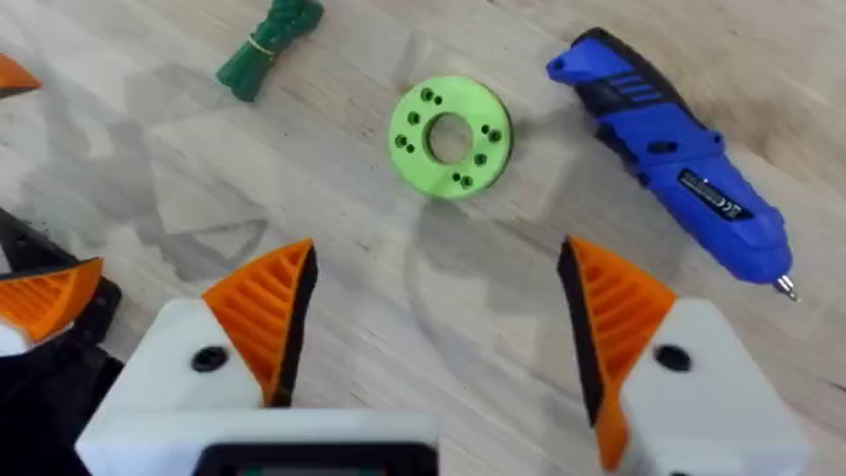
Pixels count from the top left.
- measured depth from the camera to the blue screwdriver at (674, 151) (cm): 31
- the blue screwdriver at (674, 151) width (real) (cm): 5
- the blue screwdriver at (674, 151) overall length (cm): 20
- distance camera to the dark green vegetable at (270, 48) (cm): 37
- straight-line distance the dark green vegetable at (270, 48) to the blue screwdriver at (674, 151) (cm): 30
